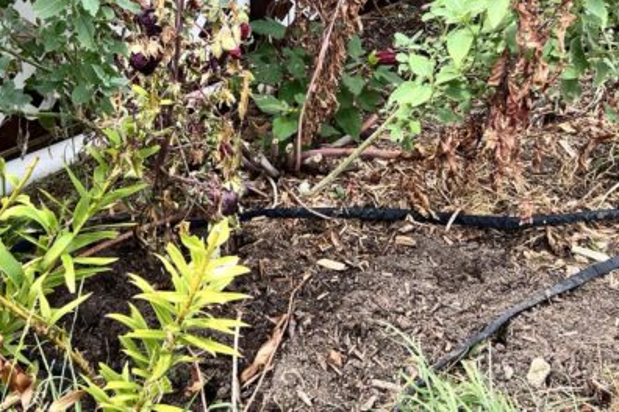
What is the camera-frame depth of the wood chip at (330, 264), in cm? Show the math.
Edge pixels: (317, 260), (347, 269)
Physical span across the view ≈ 9.2 cm
Apparent span = √((347 − 317)² + (269 − 260)²) = 31 px
Focal length ≈ 850 px
Distance = focal length × physical span ÷ apparent span = 850 × 9.2 ÷ 31 = 252.3 cm
